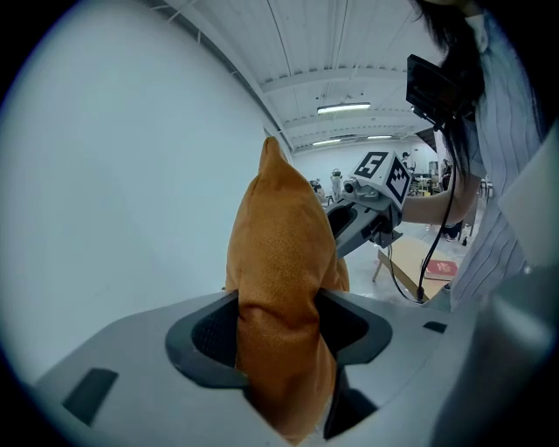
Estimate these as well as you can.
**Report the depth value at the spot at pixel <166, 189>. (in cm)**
about 46.5 cm

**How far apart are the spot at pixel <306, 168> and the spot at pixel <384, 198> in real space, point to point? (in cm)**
about 614.4 cm

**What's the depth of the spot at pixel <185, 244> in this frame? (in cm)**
about 54.2 cm

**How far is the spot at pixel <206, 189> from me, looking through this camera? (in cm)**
about 71.5 cm

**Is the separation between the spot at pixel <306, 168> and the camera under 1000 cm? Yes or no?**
yes

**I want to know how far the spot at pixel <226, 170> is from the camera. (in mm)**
about 927 mm

